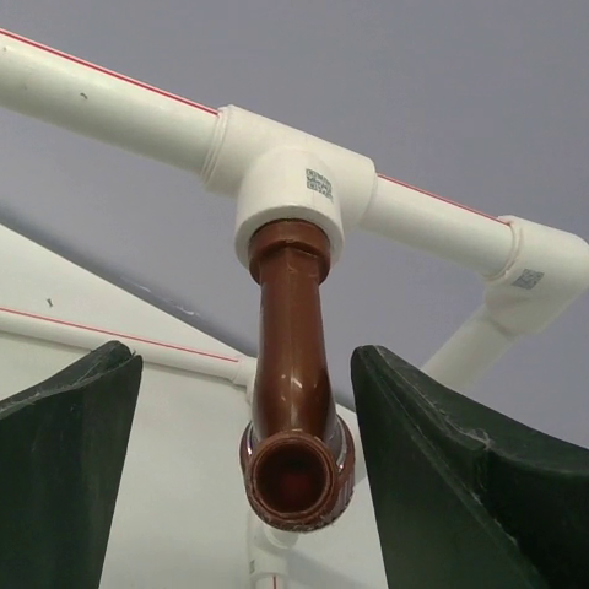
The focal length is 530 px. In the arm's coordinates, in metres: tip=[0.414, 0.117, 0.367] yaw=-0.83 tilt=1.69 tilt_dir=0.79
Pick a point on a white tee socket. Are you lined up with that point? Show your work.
White tee socket: at (306, 196)
Where the gripper would land, going straight down: (244, 356)
Offset right in the image: about 0.011 m
Offset up in the image: about 0.050 m
Image right, in the arm's axes = (cos(yaw), sin(yaw)) = (cos(-0.83), sin(-0.83)) = (0.675, -0.738)
Image up, in the arm's axes = (-sin(yaw), cos(yaw)) = (0.738, 0.675)
Move = offset right * image right + offset up * image up = 0.011 * (0.675, -0.738) + 0.050 * (0.738, 0.675) = (0.044, 0.026) m
New position = tip + move = (0.414, 0.117) + (0.044, 0.026) = (0.458, 0.143) m
Length of the move = sqrt(0.044^2 + 0.026^2) = 0.051 m
Lined up (within 0.02 m)? 0.051 >= 0.02, so no
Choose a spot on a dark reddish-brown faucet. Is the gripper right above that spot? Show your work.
Dark reddish-brown faucet: at (291, 357)
Where the gripper would land, going straight down: (244, 356)
Offset right in the image: about 0.010 m
Offset up in the image: about -0.004 m
Image right, in the arm's axes = (cos(yaw), sin(yaw)) = (cos(-0.83), sin(-0.83)) = (0.675, -0.738)
Image up, in the arm's axes = (-sin(yaw), cos(yaw)) = (0.738, 0.675)
Move = offset right * image right + offset up * image up = 0.010 * (0.675, -0.738) + (-0.004) * (0.738, 0.675) = (0.004, -0.010) m
New position = tip + move = (0.414, 0.117) + (0.004, -0.010) = (0.418, 0.107) m
Length of the move = sqrt(0.004^2 + (-0.010)^2) = 0.011 m
Lined up (within 0.02 m)? 0.011 < 0.02, so yes
